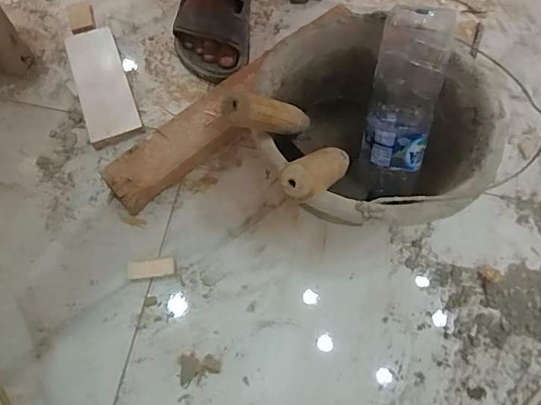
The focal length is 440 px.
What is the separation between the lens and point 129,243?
528 mm

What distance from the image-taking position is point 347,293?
525 millimetres

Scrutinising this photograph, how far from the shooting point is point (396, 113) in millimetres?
458

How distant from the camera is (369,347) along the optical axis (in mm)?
508

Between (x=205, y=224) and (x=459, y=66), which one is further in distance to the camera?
(x=205, y=224)

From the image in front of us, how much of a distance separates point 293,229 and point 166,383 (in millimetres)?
225

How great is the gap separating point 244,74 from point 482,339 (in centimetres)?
41.5

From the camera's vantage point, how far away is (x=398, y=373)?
504 millimetres

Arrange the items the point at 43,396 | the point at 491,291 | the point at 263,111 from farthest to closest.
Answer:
1. the point at 491,291
2. the point at 43,396
3. the point at 263,111

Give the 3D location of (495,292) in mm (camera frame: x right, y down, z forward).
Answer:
(247, 97, 535)

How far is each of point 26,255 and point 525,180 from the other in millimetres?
626

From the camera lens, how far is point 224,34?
0.589 metres

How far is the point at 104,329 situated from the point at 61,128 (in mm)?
276

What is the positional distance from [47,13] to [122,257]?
417 millimetres

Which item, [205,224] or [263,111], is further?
[205,224]

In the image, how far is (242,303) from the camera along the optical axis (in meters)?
0.516

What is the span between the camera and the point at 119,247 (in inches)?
20.74

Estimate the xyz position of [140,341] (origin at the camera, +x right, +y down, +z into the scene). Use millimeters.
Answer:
(-147, 154, 492)

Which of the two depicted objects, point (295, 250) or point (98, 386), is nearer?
point (98, 386)

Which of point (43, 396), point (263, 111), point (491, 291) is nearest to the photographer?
point (263, 111)

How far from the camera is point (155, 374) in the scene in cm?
48.2

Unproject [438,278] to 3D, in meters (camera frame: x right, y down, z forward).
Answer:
(0.189, 0.083, 0.539)

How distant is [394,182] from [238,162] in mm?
194
